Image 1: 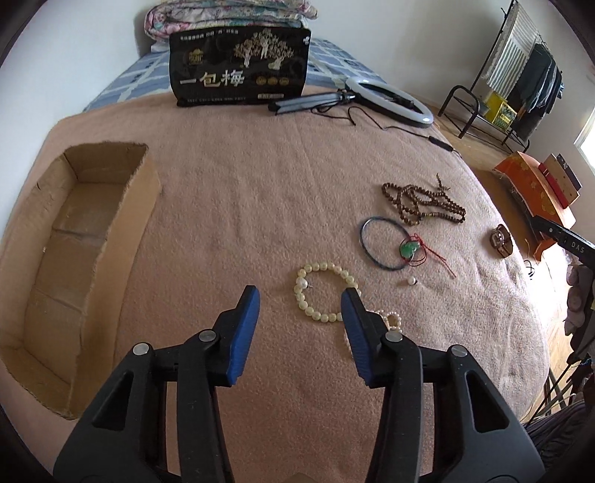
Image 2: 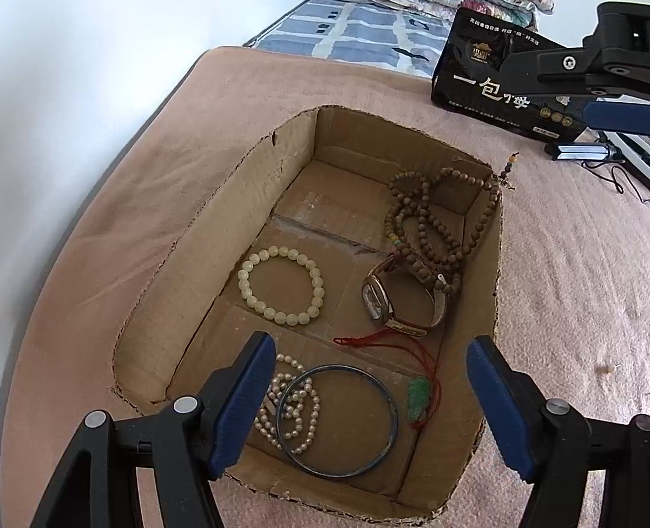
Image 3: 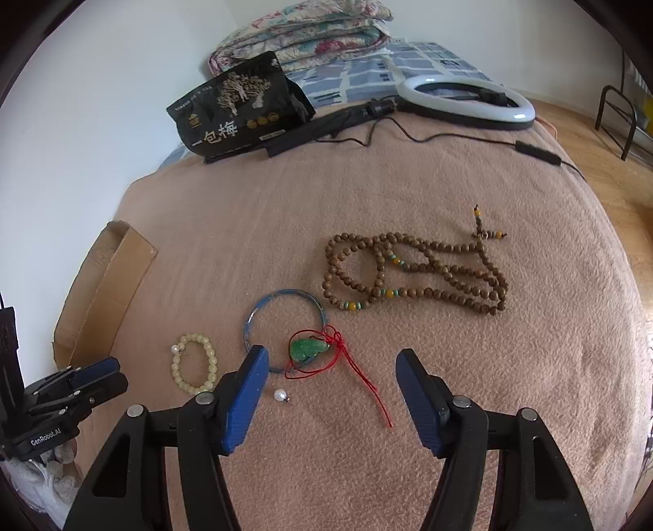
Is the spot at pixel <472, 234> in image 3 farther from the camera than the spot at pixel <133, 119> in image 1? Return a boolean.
False
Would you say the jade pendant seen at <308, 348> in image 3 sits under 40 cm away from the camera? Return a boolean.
True
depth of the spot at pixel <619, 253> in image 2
28.5 cm
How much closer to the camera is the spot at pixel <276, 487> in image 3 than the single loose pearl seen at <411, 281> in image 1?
8.7 cm
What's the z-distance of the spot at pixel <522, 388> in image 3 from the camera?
12.2 cm
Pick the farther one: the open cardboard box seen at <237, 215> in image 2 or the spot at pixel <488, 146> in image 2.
The spot at pixel <488, 146> in image 2
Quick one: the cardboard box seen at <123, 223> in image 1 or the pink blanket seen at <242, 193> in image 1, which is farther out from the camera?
The pink blanket
